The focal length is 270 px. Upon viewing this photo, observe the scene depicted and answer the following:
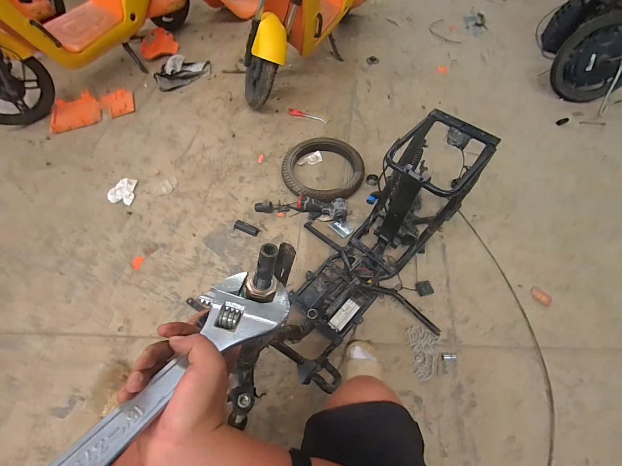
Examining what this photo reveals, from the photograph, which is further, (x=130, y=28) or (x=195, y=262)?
(x=130, y=28)

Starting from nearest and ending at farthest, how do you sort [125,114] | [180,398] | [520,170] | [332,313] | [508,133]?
[180,398] → [332,313] → [520,170] → [508,133] → [125,114]

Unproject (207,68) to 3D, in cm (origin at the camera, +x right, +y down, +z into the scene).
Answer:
(-63.9, -101.8, 165.2)

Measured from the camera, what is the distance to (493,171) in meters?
1.192

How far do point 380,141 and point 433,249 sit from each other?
2.021ft

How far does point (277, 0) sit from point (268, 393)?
1.682 meters

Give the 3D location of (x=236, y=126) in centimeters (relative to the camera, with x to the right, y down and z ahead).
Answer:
(-39.7, -56.7, 142.2)

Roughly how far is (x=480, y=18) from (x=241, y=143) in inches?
78.48

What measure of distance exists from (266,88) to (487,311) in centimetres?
132.6

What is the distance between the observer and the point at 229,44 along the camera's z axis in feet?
6.006

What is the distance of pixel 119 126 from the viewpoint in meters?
1.433

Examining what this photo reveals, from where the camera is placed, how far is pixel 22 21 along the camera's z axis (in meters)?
1.176

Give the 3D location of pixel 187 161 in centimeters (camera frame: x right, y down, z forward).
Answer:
(-59.4, -34.6, 128.8)

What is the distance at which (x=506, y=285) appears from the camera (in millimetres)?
966

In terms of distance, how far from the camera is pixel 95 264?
1.020 metres

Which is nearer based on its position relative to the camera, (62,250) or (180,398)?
(180,398)

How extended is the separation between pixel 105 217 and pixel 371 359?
1.186 metres

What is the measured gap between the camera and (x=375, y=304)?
0.929 meters

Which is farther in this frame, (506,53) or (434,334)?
(506,53)

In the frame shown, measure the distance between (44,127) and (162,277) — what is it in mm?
1221

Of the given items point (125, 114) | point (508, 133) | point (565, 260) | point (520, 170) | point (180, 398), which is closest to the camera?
point (180, 398)

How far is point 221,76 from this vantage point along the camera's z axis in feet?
5.419

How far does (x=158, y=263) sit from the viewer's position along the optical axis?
3.360ft
